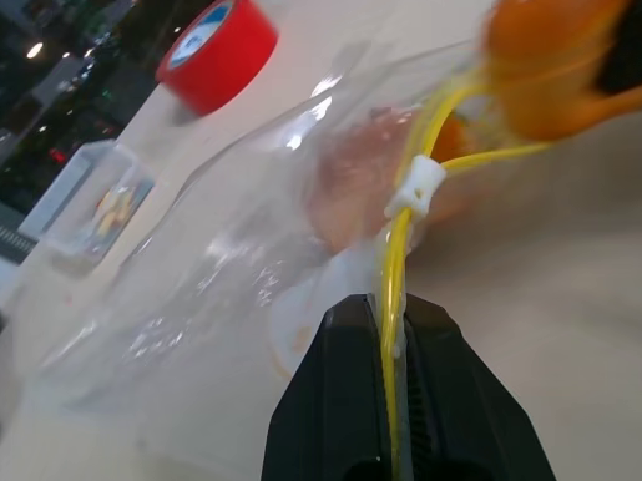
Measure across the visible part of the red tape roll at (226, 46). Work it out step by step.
True size ≈ 10.0 cm
Endpoints: (177, 95), (261, 12)
Size in pixels = sqrt((261 - 177)^2 + (95 - 12)^2) = 118 px
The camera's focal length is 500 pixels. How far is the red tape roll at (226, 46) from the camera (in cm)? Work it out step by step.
Depth = focal length * true size / size in pixels = 500 * 10.0 / 118 = 42.4 cm
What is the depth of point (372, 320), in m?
0.080
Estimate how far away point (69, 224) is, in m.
0.463
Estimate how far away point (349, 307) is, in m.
0.083
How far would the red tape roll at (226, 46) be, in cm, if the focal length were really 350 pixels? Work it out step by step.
Depth = focal length * true size / size in pixels = 350 * 10.0 / 118 = 29.7 cm
